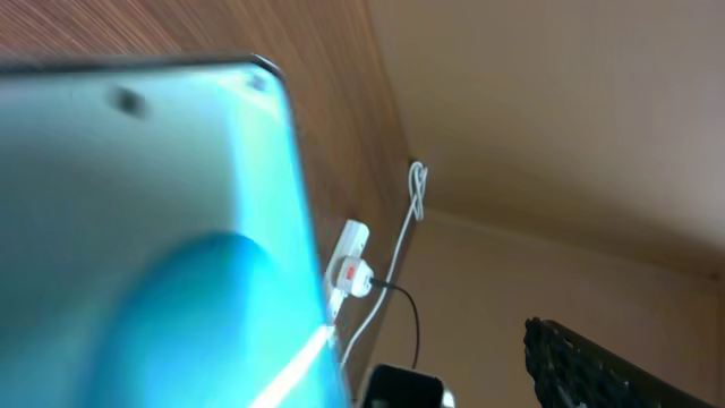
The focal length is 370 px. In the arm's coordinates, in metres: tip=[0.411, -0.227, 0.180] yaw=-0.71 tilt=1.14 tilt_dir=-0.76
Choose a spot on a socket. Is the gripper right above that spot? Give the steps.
Socket: pixel (352, 237)
Going straight down, the gripper lands: left of the picture
Error right in the picture ≈ 0.341 m
Error up in the picture ≈ -0.221 m
Picture right, in the arm's axes = (cos(yaw), sin(yaw)) = (cos(-0.71), sin(-0.71)) = (0.758, -0.652)
Picture up, in the arm's axes = (-sin(yaw), cos(yaw)) = (0.652, 0.758)
Move = error right * picture right + error up * picture up = 0.341 * (0.758, -0.652) + (-0.221) * (0.652, 0.758) = (0.114, -0.390) m
Goal = tip + move = (0.411, -0.227) + (0.114, -0.390) = (0.525, -0.617) m
Distance to move = sqrt(0.114^2 + (-0.390)^2) = 0.406 m
Lined up (within 0.02 m)? 0.406 >= 0.02, so no
